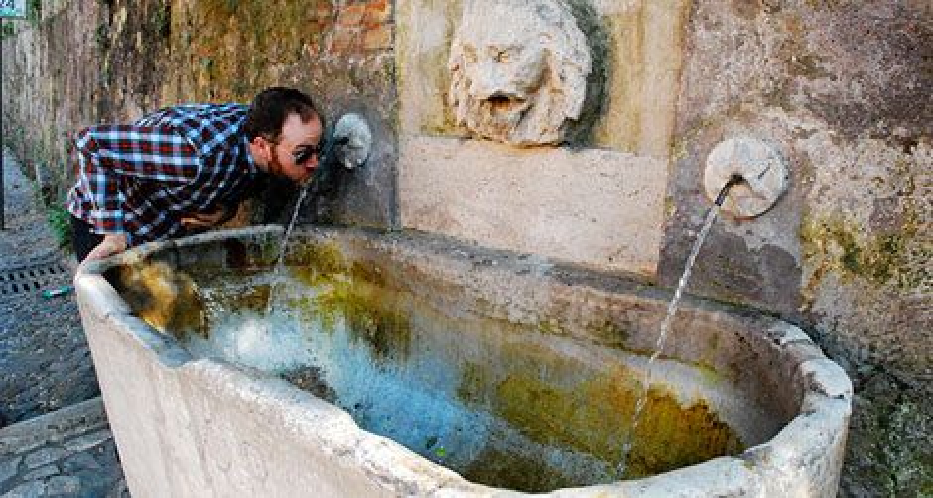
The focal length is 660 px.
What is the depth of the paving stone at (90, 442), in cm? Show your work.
Opposite edges: (65, 449), (111, 434)
Physical size ≈ 18.2 cm
Size in the image = √((111 - 65)² + (449 - 434)²) = 48 px
Distance from the camera = focal length · physical size / size in the image = 660 · 18.2 / 48 = 250.2 cm
